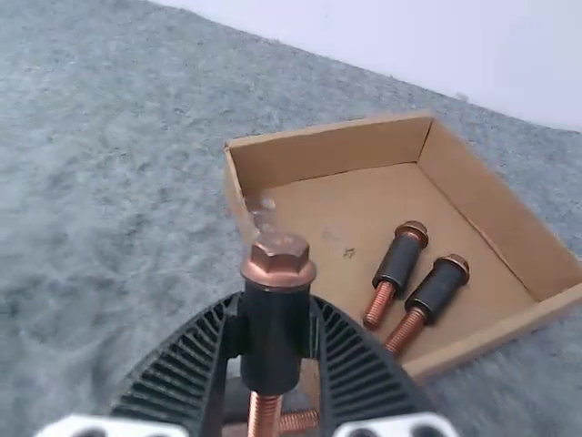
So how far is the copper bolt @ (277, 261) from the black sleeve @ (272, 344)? Approx. 2.4 centimeters
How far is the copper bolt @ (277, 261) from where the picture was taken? Approx. 10.8 centimeters
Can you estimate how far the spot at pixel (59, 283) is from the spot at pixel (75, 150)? Approx. 10.2 centimeters
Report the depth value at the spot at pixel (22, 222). Approx. 22.9 centimeters
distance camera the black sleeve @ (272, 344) Approx. 11.3 centimeters
